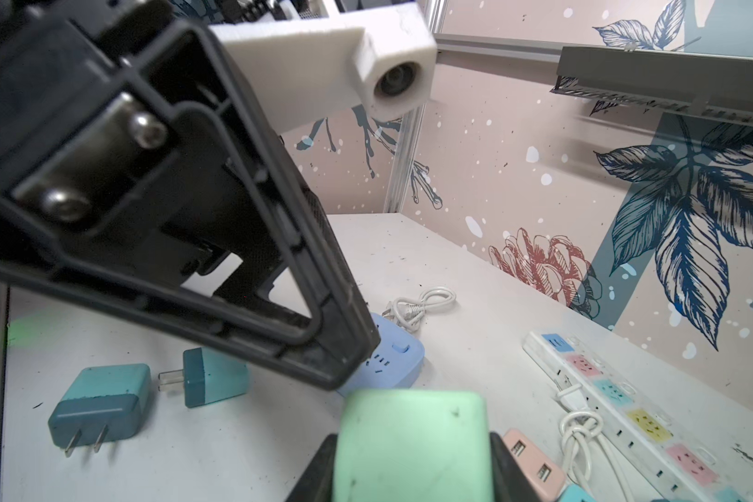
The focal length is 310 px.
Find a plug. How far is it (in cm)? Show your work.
Location: (99, 411)
Edges: (94, 367), (105, 442)
Size in pixels = √((105 − 94)² + (442 − 367)²) = 76 px
Real size ≈ 5.3 cm
Depth = focal length × real size / size in pixels = 310 × 5.3 / 76 = 21.6 cm
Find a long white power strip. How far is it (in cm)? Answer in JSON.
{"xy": [669, 457], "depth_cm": 29.5}
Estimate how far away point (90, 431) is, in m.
0.203
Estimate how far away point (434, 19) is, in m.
0.769
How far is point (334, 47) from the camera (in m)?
0.113
